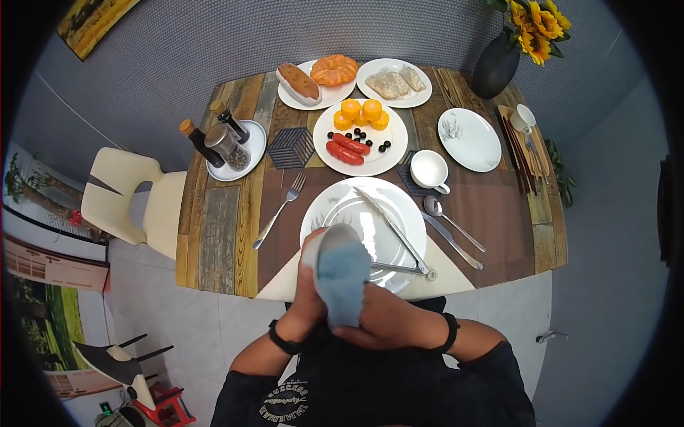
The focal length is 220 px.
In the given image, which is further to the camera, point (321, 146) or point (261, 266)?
point (321, 146)

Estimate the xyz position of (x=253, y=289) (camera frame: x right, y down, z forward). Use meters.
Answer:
(-0.191, 0.174, 0.440)

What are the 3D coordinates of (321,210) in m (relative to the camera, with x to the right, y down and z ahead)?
(-0.039, -0.001, 0.463)

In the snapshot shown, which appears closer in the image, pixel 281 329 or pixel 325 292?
pixel 325 292

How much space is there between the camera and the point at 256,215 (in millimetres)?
485

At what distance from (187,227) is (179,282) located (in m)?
0.152

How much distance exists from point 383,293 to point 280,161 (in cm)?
38.9

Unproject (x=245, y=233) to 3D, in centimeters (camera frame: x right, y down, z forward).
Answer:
(-21.9, 5.2, 47.6)

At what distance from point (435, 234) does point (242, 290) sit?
1.466ft

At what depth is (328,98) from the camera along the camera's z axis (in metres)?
0.549

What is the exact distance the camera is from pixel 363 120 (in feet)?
1.627

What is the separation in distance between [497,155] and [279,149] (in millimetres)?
585

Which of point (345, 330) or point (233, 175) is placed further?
point (233, 175)

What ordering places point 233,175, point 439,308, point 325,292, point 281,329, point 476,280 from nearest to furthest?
1. point 325,292
2. point 281,329
3. point 476,280
4. point 233,175
5. point 439,308

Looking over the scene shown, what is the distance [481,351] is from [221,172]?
68.9cm

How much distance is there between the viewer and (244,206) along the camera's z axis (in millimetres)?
493

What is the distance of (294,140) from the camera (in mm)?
532

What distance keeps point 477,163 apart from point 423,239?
0.267 metres

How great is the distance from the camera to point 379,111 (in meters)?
0.461

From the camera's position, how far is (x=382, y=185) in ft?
1.544

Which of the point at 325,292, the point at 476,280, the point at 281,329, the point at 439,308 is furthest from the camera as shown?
the point at 439,308

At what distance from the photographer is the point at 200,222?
0.491m

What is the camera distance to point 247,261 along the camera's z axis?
46.0 cm
